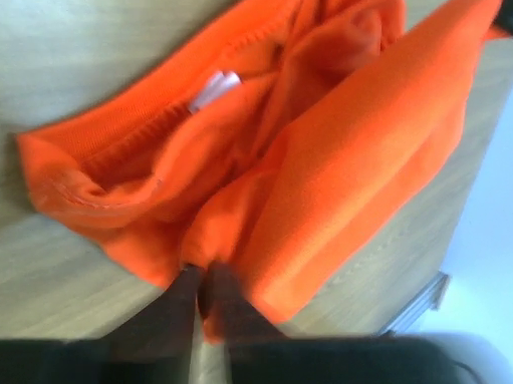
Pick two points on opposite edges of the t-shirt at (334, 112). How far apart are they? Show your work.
True span ≈ 19.1 cm
Edges: (109, 256), (497, 9)
Span in the image = √((497 − 109)² + (256 − 9)²) = 460 px
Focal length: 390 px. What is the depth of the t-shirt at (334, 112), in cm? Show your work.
Depth = focal length × true span / span in the image = 390 × 19.1 / 460 = 16.2 cm
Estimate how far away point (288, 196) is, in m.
0.15
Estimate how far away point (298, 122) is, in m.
0.17
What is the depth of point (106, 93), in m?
0.15
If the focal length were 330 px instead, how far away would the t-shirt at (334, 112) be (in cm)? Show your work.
Depth = focal length × true span / span in the image = 330 × 19.1 / 460 = 13.7 cm
